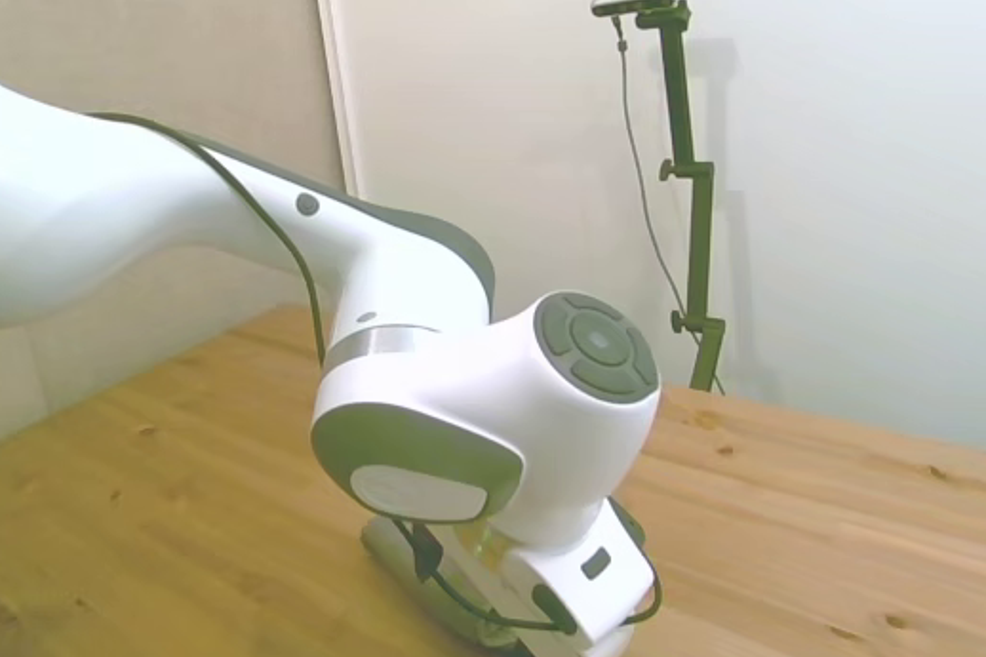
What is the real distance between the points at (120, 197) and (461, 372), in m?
0.182
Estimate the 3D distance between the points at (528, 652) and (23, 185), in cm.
44.0
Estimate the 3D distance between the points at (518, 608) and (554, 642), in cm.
3.0
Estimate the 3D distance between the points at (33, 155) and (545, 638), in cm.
41.4
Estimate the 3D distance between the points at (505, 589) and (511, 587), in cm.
0.8
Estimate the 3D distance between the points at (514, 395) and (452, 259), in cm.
10.7
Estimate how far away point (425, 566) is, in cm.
58.4
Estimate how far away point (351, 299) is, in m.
0.430
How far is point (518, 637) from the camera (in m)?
0.510
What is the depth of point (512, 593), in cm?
48.3
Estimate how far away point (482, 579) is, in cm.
50.7
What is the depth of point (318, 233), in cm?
43.9
